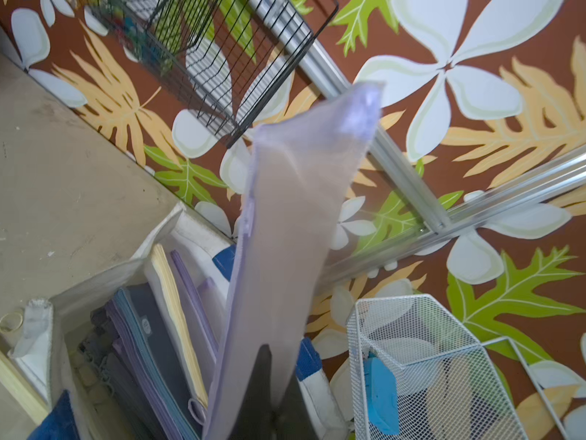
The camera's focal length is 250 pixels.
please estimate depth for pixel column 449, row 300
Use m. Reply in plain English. The depth of pixel column 449, row 300 is 0.407 m.
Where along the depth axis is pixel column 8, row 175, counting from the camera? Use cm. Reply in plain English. The distance between the lens and pixel column 8, row 175 is 32.7 cm.
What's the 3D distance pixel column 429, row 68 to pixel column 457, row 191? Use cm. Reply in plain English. A straight line from pixel column 429, row 68 to pixel column 457, row 191 would be 20.1 cm long.
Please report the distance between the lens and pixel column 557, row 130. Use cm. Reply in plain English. Measured from the camera, pixel column 557, row 130 is 37.1 cm away.
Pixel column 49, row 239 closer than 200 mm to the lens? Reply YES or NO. NO
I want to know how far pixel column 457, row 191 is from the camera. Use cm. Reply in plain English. Measured from the camera, pixel column 457, row 191 is 44.7 cm away.
